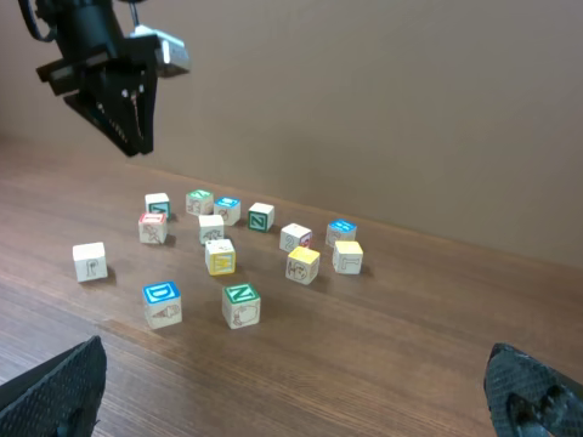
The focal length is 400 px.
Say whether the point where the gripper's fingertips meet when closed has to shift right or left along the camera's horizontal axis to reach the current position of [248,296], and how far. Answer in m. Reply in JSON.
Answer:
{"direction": "left", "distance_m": 0.042}

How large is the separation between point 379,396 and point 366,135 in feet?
1.28

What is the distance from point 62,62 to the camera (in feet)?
1.10

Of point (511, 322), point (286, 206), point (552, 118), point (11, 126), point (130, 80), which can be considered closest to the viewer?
point (130, 80)

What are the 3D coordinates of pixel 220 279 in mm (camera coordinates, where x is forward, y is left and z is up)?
(452, 81, -70)

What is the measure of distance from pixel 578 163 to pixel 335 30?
1.217 ft

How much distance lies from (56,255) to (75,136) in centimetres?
46.2

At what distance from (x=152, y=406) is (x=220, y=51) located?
1.761ft

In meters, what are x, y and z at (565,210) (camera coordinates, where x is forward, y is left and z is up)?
(0.527, -0.373, 0.011)

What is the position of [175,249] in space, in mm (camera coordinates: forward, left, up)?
(507, 148, -40)

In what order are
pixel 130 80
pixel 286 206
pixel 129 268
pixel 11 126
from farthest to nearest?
pixel 11 126 → pixel 286 206 → pixel 129 268 → pixel 130 80

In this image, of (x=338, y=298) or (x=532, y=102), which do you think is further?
(x=532, y=102)

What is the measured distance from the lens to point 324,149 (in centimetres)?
63.1

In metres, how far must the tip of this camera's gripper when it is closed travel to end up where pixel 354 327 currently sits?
0.32

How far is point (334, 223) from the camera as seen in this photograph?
54.5 cm

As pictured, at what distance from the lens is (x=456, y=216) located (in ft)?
1.93

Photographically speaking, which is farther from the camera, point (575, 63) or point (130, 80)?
point (575, 63)

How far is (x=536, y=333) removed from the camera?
0.41 meters

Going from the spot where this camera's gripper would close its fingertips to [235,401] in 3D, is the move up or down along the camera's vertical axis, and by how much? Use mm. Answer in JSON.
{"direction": "down", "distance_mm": 107}

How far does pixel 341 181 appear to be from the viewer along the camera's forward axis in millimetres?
638

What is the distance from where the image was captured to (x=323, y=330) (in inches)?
15.26

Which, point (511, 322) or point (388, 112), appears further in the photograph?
point (388, 112)

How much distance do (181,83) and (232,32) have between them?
0.13m

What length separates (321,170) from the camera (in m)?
0.65

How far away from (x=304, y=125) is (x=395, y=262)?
0.860 ft

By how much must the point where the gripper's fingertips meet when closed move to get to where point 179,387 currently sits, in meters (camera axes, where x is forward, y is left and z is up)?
(0.218, 0.090, -0.100)

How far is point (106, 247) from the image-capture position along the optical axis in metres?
0.50
